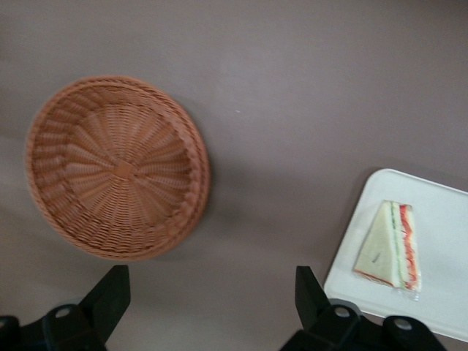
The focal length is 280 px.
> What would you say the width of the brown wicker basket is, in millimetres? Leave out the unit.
289
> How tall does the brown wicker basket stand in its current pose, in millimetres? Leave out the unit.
55
